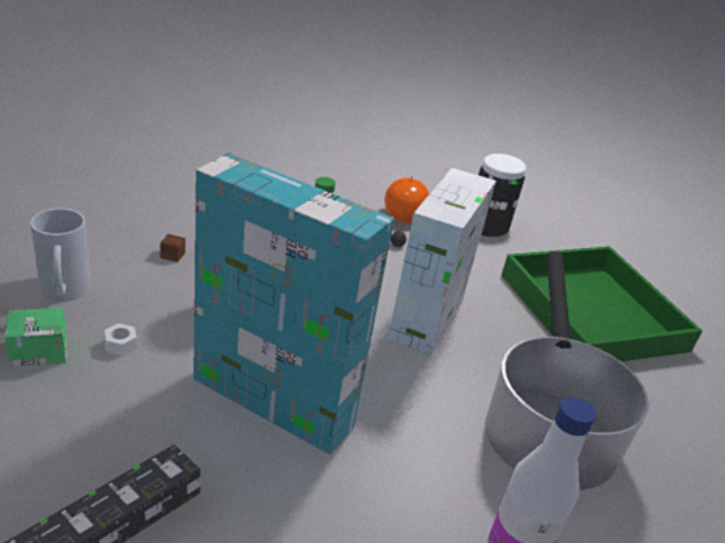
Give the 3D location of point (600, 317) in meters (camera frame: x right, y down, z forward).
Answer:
(0.366, 0.073, 1.180)

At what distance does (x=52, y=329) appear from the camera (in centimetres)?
90.1

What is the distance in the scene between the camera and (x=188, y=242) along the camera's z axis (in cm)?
120.0

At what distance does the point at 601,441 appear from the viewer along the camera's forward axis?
0.829 meters

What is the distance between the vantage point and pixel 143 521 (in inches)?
28.73

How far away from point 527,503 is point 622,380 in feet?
1.045

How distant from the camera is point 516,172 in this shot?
50.60 inches

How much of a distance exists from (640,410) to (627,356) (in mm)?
217

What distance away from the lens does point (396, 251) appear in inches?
49.87

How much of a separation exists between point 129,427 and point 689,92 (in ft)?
6.341

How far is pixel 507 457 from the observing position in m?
0.890

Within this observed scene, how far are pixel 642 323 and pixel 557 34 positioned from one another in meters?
1.625

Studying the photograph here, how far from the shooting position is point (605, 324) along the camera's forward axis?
116.7 cm

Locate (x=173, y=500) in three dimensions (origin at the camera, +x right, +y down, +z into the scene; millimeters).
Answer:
(-197, 238, 754)

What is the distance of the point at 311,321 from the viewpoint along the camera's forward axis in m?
0.784

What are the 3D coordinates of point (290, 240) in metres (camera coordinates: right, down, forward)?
(-0.073, -0.031, 0.750)
